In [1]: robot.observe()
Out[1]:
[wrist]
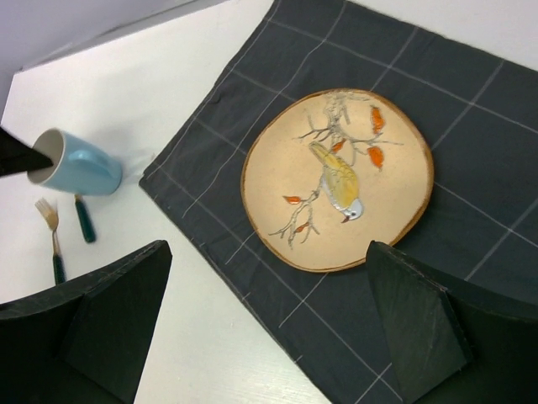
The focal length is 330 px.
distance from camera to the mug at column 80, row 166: 0.438m
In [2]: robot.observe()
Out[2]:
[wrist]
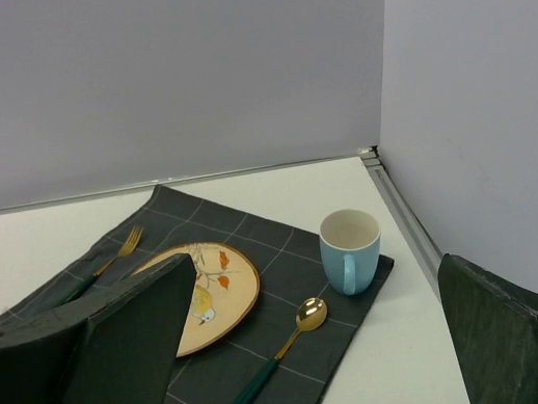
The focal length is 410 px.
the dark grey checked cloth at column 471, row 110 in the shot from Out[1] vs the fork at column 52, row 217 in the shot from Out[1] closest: The dark grey checked cloth
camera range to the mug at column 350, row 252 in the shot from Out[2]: 0.511m
